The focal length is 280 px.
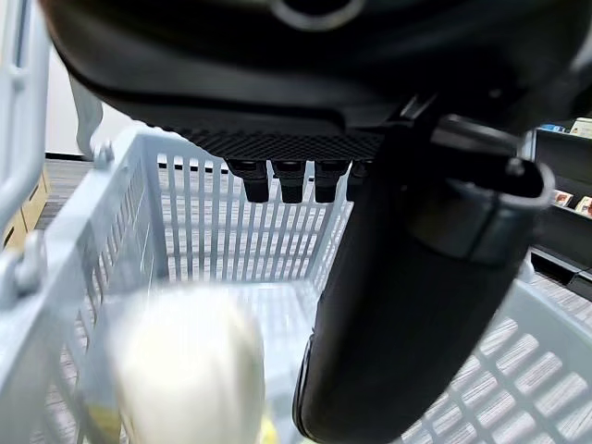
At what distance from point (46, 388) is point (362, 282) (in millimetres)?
127

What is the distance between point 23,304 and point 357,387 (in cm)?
12.1

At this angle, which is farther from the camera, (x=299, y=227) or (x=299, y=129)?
(x=299, y=227)

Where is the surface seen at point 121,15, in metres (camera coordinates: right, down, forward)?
(-0.028, -0.033, 0.041)

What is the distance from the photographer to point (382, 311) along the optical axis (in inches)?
2.65

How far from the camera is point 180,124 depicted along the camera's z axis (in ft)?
0.214

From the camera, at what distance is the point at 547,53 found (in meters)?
0.055

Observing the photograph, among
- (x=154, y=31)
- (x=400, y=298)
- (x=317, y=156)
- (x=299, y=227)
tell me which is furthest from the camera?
(x=299, y=227)

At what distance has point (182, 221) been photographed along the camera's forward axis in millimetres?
315

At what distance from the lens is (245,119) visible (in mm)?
61

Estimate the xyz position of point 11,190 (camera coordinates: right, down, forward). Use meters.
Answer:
(-0.120, -0.018, 0.110)

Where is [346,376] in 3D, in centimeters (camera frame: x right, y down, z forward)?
(1.0, 4.0, 8.0)

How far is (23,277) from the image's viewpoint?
10.3 centimetres

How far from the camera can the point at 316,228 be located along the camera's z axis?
372mm

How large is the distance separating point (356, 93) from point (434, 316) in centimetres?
5.0

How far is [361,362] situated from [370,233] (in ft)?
0.123

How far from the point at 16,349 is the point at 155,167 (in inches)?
8.68

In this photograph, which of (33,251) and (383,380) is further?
(33,251)

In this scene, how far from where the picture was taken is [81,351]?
13.7 centimetres

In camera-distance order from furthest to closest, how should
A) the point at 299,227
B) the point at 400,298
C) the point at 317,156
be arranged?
1. the point at 299,227
2. the point at 317,156
3. the point at 400,298

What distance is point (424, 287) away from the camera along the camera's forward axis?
6.1cm

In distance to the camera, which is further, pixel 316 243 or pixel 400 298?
pixel 316 243

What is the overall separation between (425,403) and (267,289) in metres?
0.325
